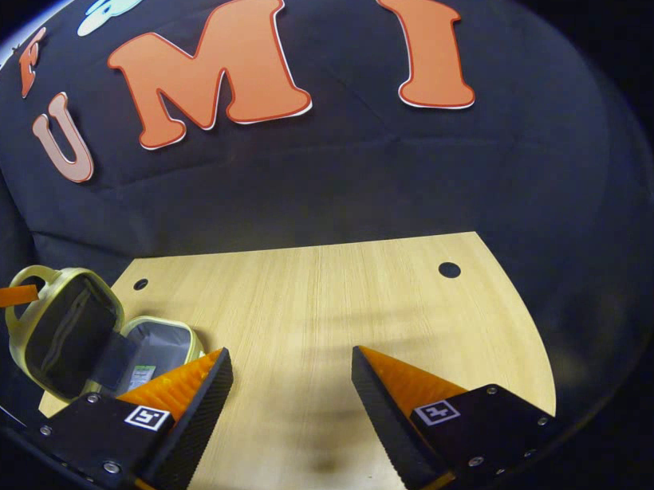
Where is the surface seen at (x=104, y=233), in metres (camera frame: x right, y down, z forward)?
(-0.693, -0.041, 0.587)

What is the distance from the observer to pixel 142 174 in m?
0.460

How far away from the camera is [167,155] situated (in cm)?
43.2

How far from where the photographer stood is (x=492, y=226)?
0.604m

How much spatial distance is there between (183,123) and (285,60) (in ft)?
0.768

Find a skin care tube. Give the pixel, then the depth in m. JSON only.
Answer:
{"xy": [138, 376], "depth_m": 0.344}

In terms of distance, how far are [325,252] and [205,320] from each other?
1.121 feet

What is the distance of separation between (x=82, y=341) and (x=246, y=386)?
0.326 metres

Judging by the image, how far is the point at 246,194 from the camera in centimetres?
53.0

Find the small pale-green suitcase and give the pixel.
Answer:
(68, 331)

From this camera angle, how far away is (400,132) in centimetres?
43.0

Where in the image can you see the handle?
(30,277)

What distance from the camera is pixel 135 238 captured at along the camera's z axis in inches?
24.34

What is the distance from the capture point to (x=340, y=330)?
17.74 inches

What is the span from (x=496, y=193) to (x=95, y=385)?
39.02 inches

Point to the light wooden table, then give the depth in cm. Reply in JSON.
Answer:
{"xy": [346, 301], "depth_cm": 50.6}

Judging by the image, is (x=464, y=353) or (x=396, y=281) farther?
(x=396, y=281)

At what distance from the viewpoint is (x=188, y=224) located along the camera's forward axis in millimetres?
590

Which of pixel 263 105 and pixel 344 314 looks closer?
pixel 263 105

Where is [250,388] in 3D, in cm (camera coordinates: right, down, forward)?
(-11.7, 27.5, 35.6)
